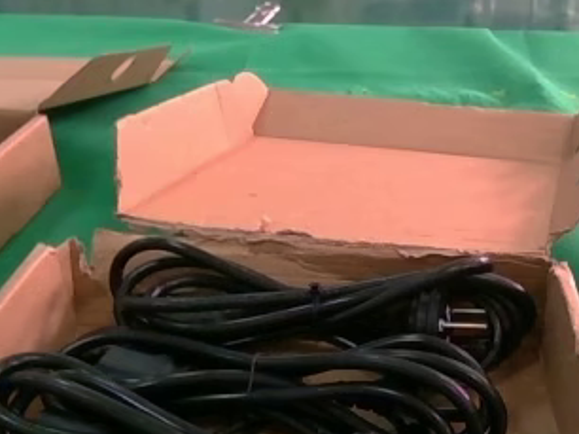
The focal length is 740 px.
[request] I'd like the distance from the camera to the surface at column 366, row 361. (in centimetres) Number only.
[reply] 28.5
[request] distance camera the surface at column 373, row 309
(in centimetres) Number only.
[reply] 31.4
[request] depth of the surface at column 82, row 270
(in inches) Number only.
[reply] 15.0
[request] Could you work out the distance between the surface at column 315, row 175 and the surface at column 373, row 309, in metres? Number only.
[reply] 0.166
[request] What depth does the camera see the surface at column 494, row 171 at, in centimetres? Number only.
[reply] 45.2
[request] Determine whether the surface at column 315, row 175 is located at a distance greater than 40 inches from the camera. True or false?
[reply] false
